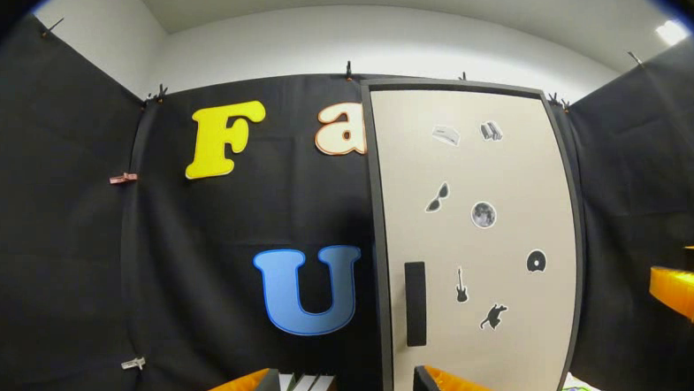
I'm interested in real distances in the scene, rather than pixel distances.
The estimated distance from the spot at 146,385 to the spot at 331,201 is 100.3 centimetres.
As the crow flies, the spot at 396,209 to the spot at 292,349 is 68.0 centimetres.
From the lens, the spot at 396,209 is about 43.7 centimetres away.
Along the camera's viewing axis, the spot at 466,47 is 116.8 centimetres out.
